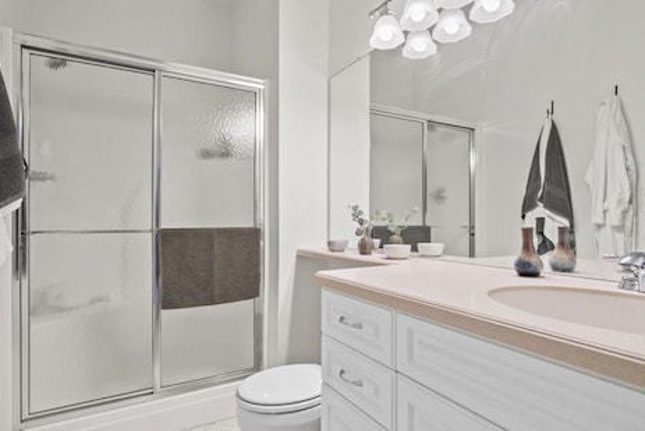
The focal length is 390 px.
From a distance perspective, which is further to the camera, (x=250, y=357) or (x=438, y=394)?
(x=250, y=357)

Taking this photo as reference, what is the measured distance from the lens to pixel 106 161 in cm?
221

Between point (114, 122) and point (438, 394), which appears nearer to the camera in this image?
point (438, 394)

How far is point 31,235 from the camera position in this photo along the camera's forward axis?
76.1 inches

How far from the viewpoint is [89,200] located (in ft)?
6.97

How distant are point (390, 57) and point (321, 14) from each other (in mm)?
673

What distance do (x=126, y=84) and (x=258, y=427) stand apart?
1.84 m

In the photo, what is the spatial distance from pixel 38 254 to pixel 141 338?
0.65 meters

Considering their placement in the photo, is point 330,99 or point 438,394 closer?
point 438,394

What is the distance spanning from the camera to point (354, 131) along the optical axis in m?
2.23

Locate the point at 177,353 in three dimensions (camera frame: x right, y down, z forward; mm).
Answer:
(-817, 793, 2362)

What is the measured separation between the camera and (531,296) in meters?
1.03

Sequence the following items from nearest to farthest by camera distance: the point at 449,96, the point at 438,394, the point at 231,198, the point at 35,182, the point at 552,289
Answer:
1. the point at 438,394
2. the point at 552,289
3. the point at 449,96
4. the point at 35,182
5. the point at 231,198

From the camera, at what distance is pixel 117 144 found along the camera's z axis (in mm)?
2247

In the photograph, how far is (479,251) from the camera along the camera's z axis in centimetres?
151

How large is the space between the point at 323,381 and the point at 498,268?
2.43 feet

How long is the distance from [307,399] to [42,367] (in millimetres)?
1400

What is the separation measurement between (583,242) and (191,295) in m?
1.82

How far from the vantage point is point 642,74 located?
98 centimetres

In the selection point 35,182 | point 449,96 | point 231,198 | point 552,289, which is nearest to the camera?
point 552,289

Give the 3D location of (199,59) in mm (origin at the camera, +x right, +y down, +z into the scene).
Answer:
(-873, -1137, 2982)

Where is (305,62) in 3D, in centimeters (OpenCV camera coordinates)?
(-9, -90, 234)

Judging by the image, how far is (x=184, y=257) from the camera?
2.15m
